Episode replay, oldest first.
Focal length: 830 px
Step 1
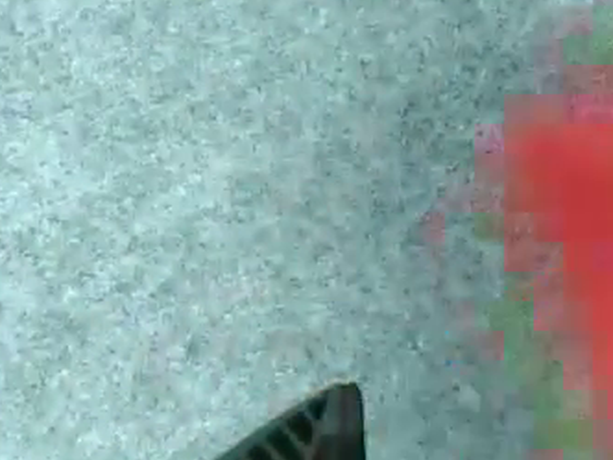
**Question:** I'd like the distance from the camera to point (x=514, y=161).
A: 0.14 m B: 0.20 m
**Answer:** B: 0.20 m

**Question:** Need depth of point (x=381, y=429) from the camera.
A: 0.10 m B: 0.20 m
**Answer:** B: 0.20 m

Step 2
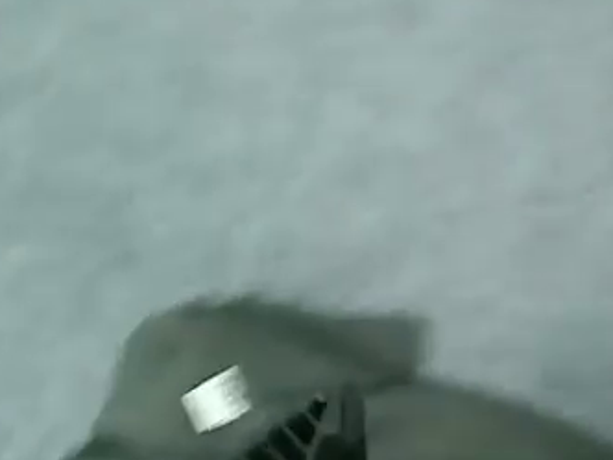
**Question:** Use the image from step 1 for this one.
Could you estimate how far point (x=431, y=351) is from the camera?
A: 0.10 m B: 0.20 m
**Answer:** B: 0.20 m

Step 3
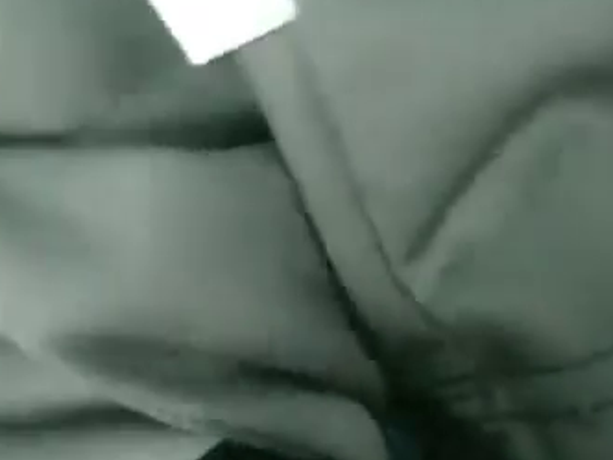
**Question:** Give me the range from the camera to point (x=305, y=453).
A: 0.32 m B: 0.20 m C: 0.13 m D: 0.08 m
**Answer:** C: 0.13 m

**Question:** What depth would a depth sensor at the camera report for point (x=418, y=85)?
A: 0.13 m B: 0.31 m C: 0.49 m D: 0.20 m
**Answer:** A: 0.13 m

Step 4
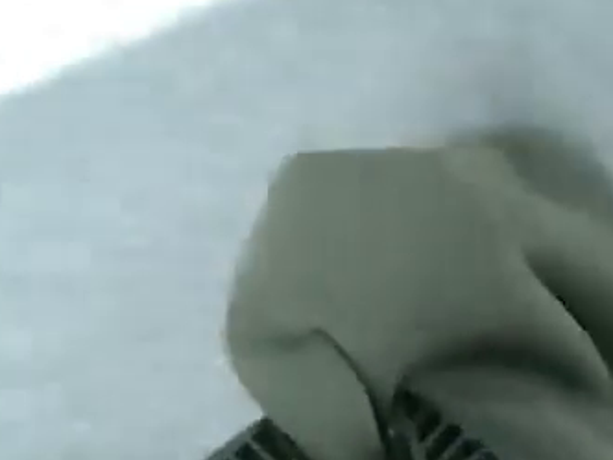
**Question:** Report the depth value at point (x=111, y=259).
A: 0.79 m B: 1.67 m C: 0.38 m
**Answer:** C: 0.38 m

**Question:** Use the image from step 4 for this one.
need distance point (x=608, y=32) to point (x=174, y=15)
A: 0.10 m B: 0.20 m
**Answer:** B: 0.20 m

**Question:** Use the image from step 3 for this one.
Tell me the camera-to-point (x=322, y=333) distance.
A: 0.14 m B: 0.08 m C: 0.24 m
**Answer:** A: 0.14 m

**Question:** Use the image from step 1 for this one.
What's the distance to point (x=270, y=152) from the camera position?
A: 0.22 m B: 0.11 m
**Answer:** A: 0.22 m

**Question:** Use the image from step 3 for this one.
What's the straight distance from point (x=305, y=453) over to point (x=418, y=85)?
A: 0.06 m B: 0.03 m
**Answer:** A: 0.06 m

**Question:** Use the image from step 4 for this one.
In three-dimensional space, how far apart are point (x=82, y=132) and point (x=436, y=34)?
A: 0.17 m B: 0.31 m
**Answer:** A: 0.17 m

